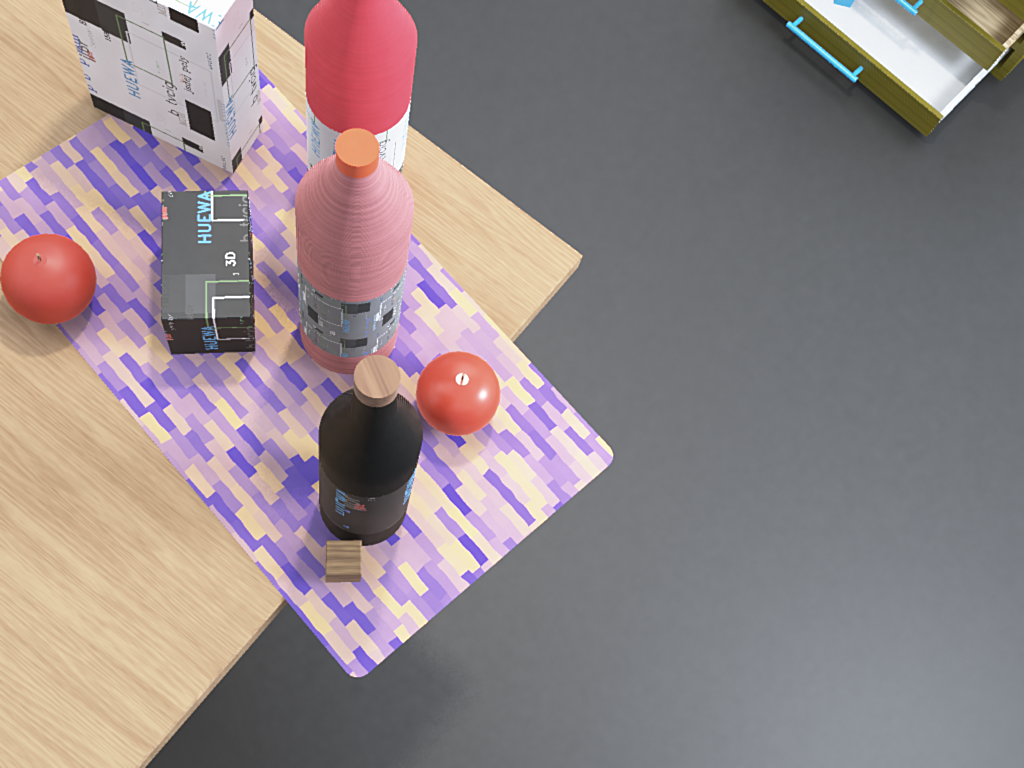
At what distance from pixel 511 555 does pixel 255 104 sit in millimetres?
980

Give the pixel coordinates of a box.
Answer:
(207, 272)

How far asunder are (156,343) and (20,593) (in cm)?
24.2

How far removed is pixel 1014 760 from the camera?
1.94 metres

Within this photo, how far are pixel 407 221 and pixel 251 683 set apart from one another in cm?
110.0

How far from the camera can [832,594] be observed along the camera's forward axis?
78.41 inches

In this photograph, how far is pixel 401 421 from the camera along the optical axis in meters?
0.87

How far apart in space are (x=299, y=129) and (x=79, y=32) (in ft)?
0.72

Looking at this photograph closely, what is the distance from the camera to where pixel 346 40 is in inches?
37.01

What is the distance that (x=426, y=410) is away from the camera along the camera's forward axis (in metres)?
1.07

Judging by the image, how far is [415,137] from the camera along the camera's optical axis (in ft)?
4.01

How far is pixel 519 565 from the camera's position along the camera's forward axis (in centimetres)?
193.7

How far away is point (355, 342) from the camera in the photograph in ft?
3.46

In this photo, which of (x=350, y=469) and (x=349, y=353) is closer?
(x=350, y=469)

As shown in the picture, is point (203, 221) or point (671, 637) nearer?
point (203, 221)

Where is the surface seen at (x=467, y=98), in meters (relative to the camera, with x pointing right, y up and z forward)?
(-0.080, 0.512, 2.234)

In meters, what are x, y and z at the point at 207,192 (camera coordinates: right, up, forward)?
(-0.265, 0.167, 1.083)

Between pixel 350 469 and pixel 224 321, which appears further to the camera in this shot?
pixel 224 321
